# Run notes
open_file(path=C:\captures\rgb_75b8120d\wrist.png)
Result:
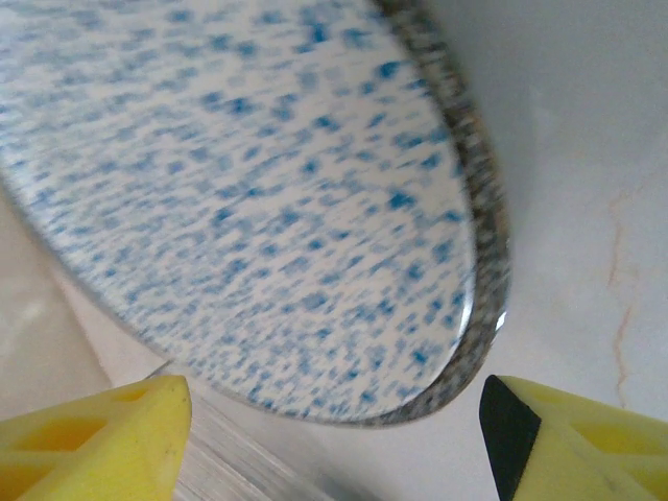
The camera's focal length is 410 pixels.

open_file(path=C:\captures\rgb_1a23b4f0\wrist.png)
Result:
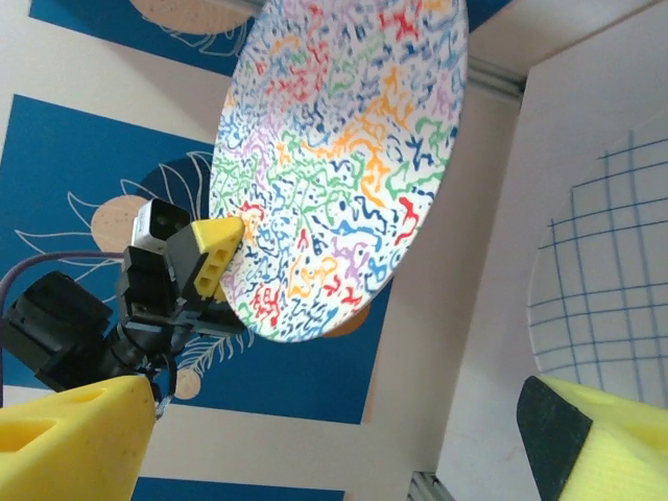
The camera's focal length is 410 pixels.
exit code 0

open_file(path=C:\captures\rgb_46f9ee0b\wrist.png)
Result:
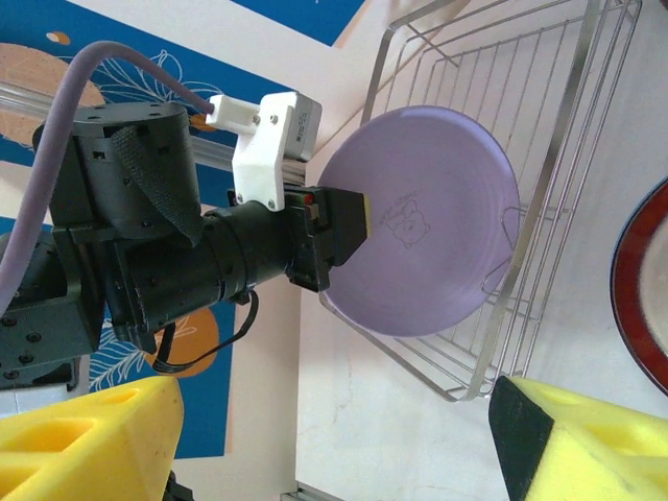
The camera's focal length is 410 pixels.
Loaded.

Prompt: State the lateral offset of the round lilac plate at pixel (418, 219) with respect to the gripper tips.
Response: Right 2.9 inches.

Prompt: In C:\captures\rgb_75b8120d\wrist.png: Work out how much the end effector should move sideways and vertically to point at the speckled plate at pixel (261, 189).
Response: Left 1.1 inches and up 1.0 inches.

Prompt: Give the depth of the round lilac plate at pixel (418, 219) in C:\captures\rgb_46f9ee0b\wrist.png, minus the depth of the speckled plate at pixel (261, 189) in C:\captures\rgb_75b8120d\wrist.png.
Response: 8.6 inches.

